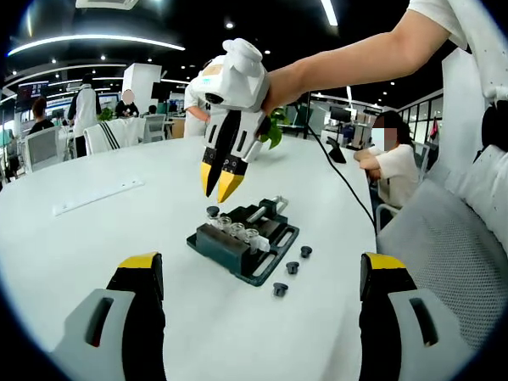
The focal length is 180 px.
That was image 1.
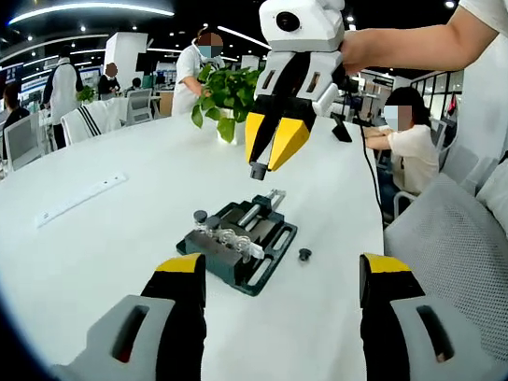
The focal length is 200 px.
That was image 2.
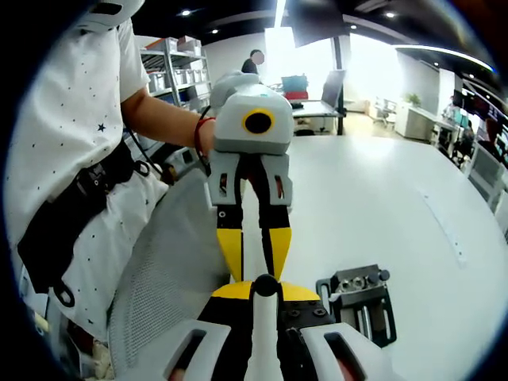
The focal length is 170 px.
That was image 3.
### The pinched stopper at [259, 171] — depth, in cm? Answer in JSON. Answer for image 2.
{"estimate_cm": 17.5}

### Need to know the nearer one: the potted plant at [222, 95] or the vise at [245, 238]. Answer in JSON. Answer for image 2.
{"estimate": "vise"}

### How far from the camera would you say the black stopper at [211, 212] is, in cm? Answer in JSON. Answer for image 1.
{"estimate_cm": 24.8}

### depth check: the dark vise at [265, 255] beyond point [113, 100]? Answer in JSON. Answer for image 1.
{"estimate": false}

